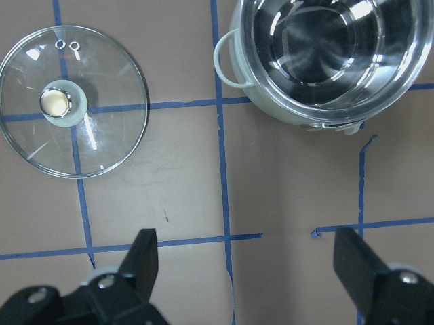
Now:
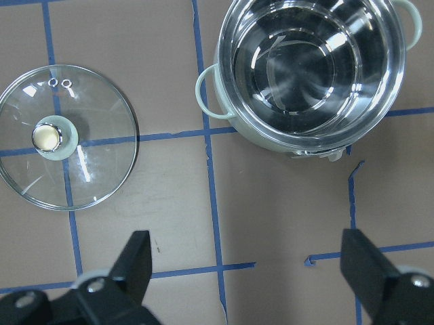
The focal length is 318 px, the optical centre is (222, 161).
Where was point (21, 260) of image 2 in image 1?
[29, 226]
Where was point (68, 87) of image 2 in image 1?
[76, 49]
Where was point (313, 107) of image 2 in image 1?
[332, 78]
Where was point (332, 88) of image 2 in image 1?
[352, 58]
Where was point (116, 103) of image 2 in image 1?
[126, 68]
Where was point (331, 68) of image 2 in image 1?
[352, 37]
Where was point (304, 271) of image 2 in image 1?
[310, 243]
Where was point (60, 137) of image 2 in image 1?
[69, 102]
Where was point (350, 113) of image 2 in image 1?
[369, 85]
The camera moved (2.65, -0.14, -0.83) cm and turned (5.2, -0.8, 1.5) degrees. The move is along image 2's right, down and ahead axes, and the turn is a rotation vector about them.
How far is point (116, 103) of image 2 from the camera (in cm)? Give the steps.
Match in image 1: (126, 68)
Lens distortion: small
With the camera's turn undone = (126, 68) rotated by (-5.2, 0.8, -1.5) degrees = (131, 101)
Shift in x = 131 - 116 = 15 px
Pixels from centre = 131 - 222 = -91 px
Depth = (focal length * move right - pixels from centre * move ahead) / shift = (318 * 2.65 - (-91) * (-0.83)) / 15 = (842.7 - 75.53) / 15 = 767.17 / 15 = 51.1 cm
